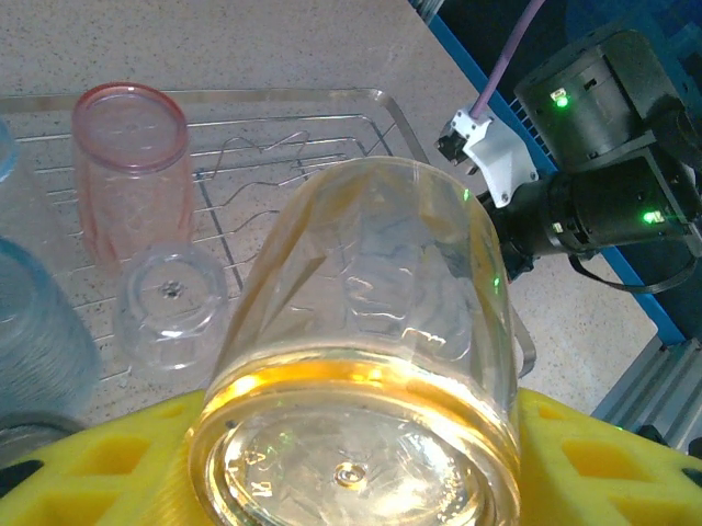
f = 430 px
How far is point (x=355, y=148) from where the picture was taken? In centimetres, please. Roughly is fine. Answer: approx. 54 cm
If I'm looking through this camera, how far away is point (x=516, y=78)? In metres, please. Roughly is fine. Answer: approx. 0.72 m
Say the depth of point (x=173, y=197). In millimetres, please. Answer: approx. 261 mm
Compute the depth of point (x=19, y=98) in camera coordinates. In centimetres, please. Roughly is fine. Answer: approx. 39 cm
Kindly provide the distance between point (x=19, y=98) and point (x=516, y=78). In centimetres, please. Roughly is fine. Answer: approx. 70 cm
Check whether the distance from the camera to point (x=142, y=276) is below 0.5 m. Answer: yes
